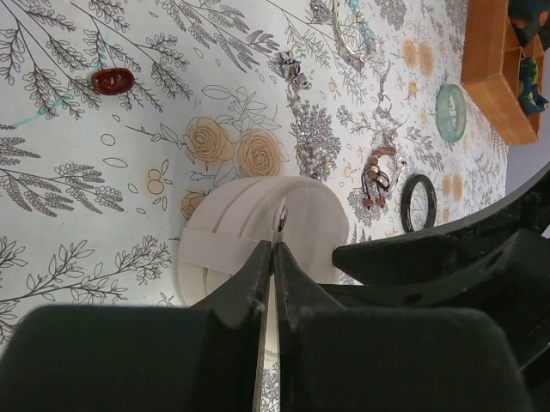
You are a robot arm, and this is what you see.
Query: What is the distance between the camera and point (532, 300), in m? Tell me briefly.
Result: Point (532, 300) is at a depth of 0.076 m.
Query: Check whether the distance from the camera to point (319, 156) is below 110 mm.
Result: Nope
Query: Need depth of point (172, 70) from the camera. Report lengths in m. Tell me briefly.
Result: The depth of point (172, 70) is 0.182 m.
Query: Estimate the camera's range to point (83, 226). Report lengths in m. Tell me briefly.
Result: The range from the camera to point (83, 226) is 0.155 m.
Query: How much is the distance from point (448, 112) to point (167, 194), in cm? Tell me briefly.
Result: In the real scene, point (448, 112) and point (167, 194) are separated by 38.0 cm, point to point.
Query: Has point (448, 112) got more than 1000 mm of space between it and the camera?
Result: Nope
